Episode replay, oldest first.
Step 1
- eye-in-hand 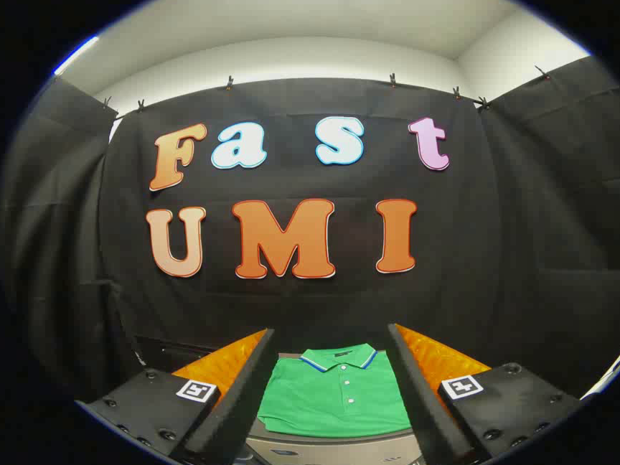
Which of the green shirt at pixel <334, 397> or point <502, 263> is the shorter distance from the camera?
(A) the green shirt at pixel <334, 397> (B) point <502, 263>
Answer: A
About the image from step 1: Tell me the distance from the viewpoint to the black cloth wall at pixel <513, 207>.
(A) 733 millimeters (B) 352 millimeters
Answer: A
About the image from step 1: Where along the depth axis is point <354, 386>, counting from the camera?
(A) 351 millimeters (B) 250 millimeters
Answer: A
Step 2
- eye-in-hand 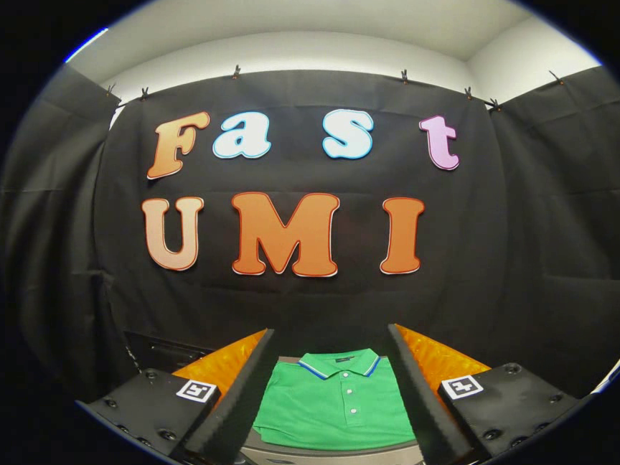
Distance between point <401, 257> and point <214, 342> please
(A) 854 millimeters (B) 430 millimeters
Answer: A
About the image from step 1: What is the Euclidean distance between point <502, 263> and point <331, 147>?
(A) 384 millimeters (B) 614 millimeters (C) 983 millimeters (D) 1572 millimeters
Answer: C
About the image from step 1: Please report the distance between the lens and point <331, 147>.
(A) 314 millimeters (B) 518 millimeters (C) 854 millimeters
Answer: C
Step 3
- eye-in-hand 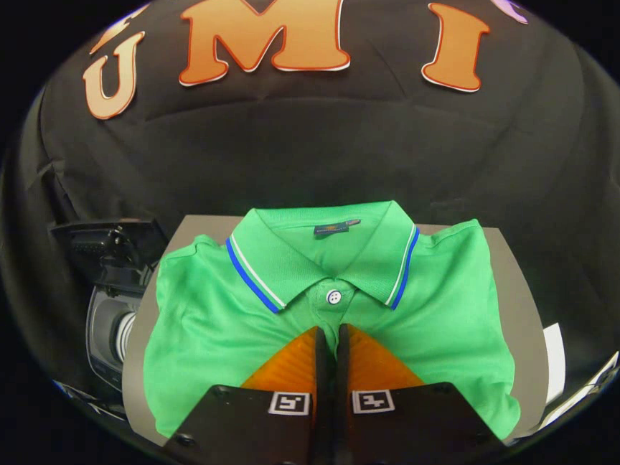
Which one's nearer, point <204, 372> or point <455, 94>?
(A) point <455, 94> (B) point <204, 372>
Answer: B
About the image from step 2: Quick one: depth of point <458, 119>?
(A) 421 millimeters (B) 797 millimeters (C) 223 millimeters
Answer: B
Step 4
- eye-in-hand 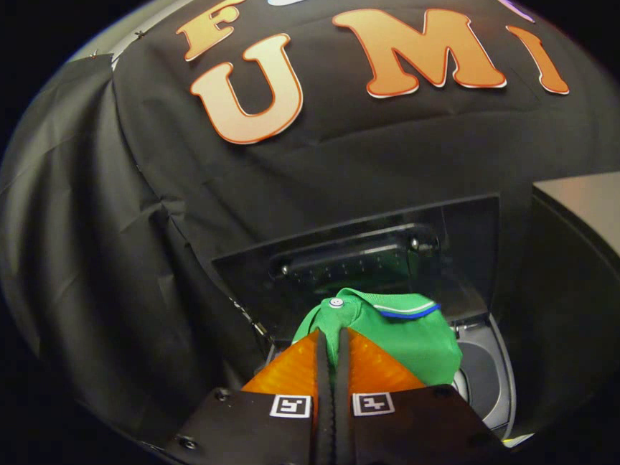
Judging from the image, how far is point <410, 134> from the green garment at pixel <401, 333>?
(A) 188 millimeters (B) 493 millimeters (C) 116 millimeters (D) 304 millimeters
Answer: B
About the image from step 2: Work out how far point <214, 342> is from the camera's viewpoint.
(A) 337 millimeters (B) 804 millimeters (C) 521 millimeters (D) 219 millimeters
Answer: B
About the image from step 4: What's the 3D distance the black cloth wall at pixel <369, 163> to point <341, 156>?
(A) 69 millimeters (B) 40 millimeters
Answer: A
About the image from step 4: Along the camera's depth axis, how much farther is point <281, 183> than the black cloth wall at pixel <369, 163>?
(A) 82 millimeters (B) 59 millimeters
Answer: A
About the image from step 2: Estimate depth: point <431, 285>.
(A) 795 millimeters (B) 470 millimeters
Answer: A
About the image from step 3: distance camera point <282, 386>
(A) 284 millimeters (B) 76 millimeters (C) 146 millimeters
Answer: B
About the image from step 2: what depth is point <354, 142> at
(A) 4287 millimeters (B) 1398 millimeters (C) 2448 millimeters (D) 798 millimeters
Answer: D
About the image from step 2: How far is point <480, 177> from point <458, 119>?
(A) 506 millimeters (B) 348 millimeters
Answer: B
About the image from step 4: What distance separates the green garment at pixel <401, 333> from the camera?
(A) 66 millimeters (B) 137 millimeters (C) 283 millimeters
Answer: B
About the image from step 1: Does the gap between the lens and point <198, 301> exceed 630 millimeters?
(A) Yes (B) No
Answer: A
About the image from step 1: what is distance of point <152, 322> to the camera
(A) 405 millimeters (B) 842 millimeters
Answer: B
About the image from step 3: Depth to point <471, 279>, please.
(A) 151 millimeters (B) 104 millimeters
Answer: A
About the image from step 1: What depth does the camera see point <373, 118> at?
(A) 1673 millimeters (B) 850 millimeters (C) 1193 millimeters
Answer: B
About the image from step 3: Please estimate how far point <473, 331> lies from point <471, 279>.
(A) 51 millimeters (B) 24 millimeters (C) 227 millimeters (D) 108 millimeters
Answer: A
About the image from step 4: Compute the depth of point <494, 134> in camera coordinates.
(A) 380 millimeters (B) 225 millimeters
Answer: A
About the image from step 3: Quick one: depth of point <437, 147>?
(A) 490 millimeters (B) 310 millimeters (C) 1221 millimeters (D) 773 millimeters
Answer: A
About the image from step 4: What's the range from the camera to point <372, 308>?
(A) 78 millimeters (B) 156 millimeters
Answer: B
